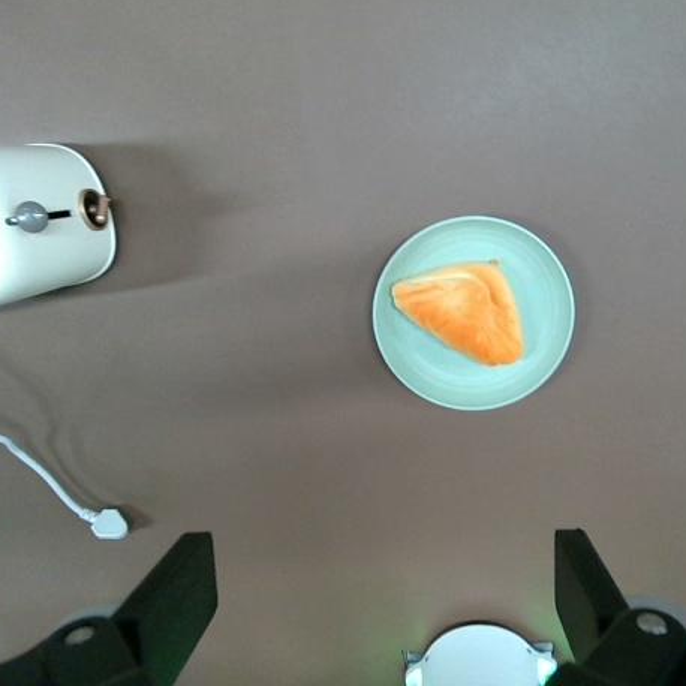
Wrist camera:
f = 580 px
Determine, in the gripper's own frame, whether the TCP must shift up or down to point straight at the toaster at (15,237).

Up

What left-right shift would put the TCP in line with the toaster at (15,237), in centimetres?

Left by 31.0 centimetres

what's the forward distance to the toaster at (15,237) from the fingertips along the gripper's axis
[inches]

About 11.8 inches

